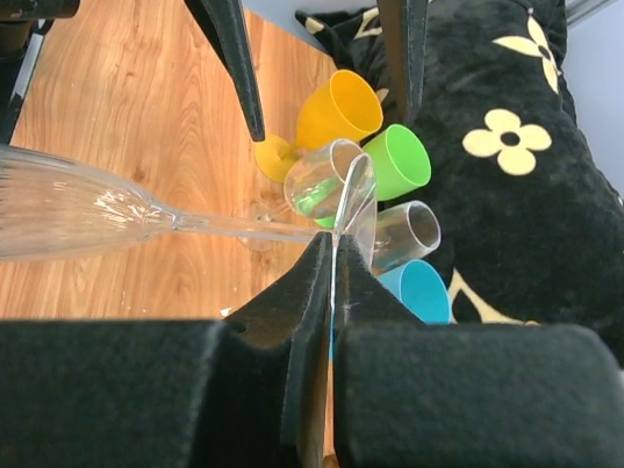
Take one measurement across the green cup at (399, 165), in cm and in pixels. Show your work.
Physical span ≈ 8.4 cm
Edge pixels: (388, 127), (407, 191)
Span in pixels = √((407 − 388)² + (191 − 127)²) = 67 px
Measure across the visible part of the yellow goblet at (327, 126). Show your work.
Physical span ≈ 18.4 cm
Edge pixels: (270, 179), (371, 87)
Span in pixels = √((371 − 270)² + (179 − 87)²) = 137 px
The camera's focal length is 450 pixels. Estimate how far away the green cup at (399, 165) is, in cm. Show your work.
Distance = focal length × physical span / span in pixels = 450 × 8.4 / 67 = 56.4 cm
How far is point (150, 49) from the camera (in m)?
0.56
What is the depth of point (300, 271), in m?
0.11
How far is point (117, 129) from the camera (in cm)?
48.9
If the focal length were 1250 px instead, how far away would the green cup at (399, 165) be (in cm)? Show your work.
Distance = focal length × physical span / span in pixels = 1250 × 8.4 / 67 = 156.7 cm
